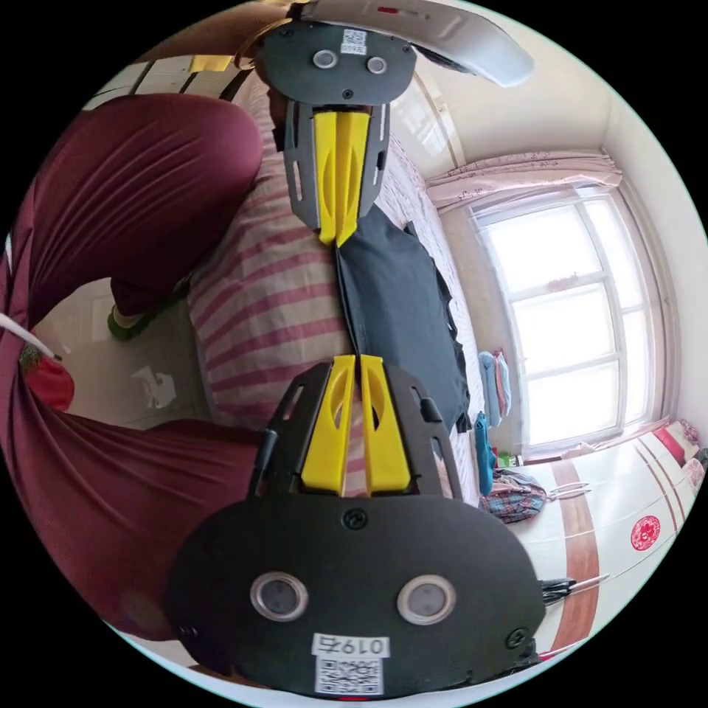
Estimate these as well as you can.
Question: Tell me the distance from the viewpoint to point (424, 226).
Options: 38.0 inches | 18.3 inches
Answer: 38.0 inches

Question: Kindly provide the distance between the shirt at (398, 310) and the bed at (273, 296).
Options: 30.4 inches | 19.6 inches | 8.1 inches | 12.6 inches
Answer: 8.1 inches

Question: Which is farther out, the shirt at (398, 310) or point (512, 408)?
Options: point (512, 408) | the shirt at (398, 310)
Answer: point (512, 408)

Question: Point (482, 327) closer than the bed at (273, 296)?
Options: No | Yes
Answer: No

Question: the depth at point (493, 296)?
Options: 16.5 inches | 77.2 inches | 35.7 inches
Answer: 77.2 inches

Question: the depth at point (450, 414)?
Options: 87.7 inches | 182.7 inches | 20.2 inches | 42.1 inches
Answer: 20.2 inches

